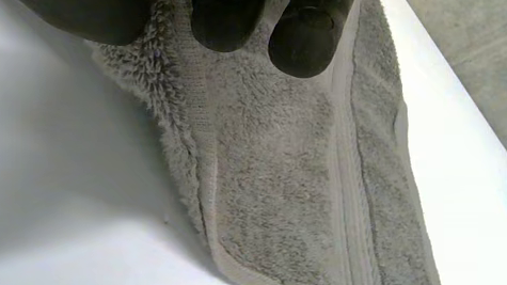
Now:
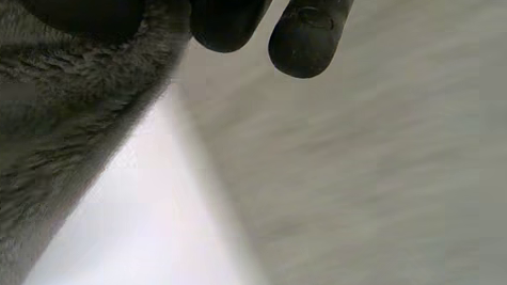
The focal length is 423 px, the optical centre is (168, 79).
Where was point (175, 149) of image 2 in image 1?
[456, 90]
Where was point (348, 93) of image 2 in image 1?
out of view
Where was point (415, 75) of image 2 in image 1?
out of view
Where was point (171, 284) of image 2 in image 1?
[491, 215]
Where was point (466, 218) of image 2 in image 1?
out of view
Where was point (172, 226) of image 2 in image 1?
[477, 161]
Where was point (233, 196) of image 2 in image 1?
out of view
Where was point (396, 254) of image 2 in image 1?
out of view
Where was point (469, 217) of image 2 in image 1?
out of view
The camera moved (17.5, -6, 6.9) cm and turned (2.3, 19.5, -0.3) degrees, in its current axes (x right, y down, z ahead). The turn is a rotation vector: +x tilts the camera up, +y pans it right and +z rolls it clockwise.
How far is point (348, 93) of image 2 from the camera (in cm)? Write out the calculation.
Match in image 1: out of view, so can't triangulate
Estimated depth ~ 55.4 cm
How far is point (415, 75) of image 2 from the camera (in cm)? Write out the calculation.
Match in image 1: out of view, so can't triangulate
Estimated depth ~ 51.5 cm
